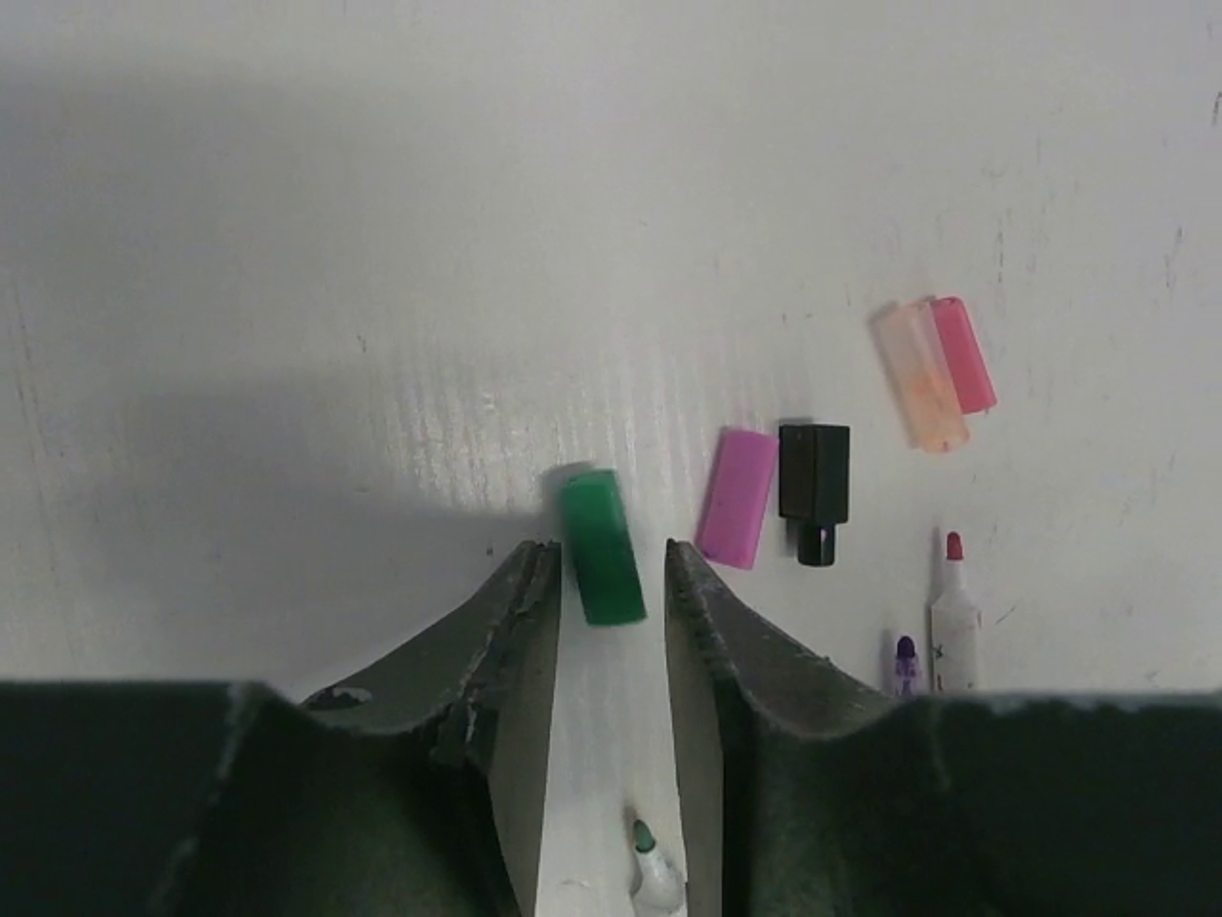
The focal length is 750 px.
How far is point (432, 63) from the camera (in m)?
0.135
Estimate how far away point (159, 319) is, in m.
0.119
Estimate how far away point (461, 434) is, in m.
0.143
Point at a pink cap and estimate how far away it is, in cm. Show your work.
Location: (969, 373)
Edge pixels: (946, 299), (981, 410)
Size in pixels = √((981 - 946)² + (410 - 299)²) = 116 px
Real size ≈ 3.1 cm
Distance = focal length · real size / size in pixels = 750 · 3.1 / 116 = 20.0 cm
